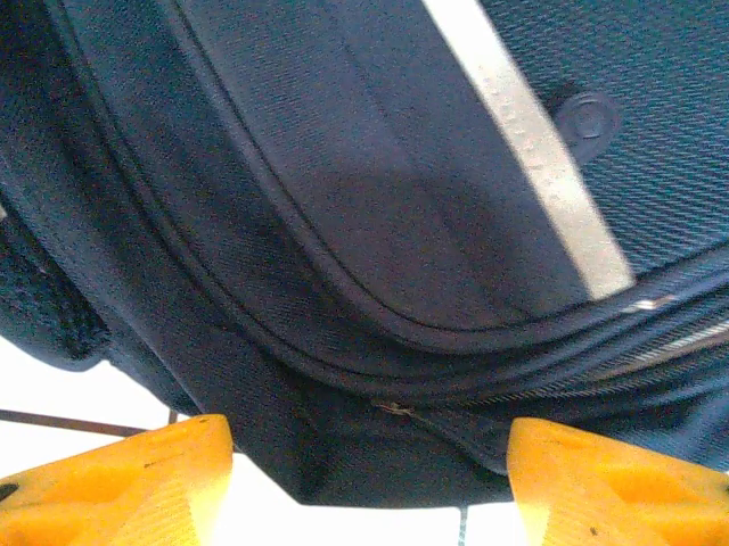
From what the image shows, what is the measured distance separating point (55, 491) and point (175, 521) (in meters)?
0.017

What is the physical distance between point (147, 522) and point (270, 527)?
0.323 feet

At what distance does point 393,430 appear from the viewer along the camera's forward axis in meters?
0.119

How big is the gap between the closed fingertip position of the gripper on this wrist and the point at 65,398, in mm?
120

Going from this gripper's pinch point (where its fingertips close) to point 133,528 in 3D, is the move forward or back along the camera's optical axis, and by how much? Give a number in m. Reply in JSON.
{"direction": "back", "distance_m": 0.036}

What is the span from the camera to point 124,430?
15.2cm

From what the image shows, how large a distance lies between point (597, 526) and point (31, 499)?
0.078 metres

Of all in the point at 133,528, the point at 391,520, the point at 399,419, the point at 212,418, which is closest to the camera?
the point at 133,528

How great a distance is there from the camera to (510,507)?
14.2cm

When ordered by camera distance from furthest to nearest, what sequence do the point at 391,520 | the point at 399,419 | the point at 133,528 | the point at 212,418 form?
the point at 391,520, the point at 399,419, the point at 212,418, the point at 133,528

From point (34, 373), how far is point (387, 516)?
130mm

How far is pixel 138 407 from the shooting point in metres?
0.152

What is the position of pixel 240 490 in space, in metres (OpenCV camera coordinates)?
(-0.040, 0.071, 0.147)

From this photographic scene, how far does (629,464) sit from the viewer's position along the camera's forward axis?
0.071 meters

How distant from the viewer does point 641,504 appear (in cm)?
6.0

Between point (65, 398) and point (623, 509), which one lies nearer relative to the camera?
point (623, 509)

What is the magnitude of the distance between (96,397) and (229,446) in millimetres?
87

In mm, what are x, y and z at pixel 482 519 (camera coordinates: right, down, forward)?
(38, 78, 143)

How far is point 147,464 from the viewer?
7.0 centimetres

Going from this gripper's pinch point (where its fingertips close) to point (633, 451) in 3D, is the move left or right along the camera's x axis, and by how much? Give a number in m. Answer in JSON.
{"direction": "right", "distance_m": 0.044}

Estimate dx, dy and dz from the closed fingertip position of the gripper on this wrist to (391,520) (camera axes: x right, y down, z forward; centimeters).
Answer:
(0.8, 4.5, 5.0)

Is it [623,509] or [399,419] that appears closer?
[623,509]

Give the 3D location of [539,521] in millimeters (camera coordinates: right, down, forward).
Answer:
(32, 44, 80)

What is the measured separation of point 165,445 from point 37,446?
0.374 feet

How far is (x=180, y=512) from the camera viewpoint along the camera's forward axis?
0.071m

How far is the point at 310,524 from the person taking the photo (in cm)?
14.5
